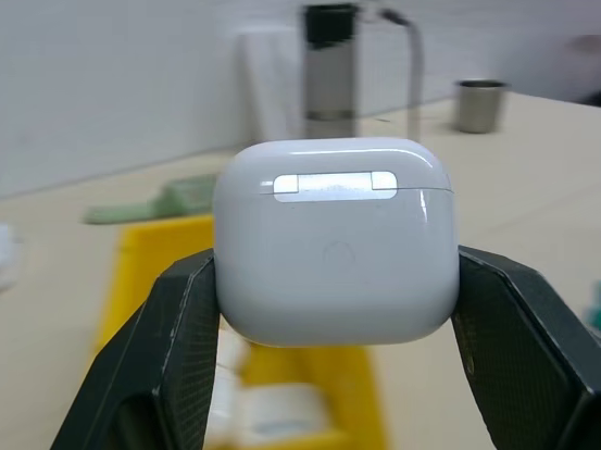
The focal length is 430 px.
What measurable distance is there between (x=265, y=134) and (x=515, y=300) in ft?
2.166

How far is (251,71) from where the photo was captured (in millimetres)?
679

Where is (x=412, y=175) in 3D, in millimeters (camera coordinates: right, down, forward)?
(23, -11, 91)

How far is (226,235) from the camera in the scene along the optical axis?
9.0cm

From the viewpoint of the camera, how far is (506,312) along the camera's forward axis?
7.2cm

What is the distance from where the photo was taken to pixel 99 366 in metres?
0.061

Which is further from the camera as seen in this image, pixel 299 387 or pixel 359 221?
pixel 299 387

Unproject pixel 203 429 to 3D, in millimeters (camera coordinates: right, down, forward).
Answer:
(-18, 37, 75)

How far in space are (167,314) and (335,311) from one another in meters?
0.034

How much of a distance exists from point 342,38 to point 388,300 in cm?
53.7

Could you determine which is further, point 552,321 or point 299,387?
point 299,387

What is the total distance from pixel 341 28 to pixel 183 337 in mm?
553

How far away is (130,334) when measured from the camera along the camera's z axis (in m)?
0.065

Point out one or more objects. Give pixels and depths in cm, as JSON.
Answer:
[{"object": "white case", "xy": [336, 241], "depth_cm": 8.8}]

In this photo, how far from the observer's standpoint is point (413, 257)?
87 millimetres

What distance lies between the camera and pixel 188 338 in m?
0.070

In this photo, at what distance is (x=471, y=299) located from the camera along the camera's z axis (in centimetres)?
8.8
